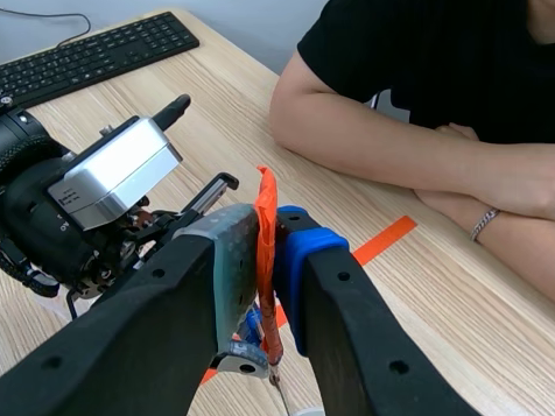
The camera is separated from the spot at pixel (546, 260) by 424 millimetres.
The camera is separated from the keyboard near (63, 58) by 760 millimetres.
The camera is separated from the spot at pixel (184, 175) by 596 millimetres.
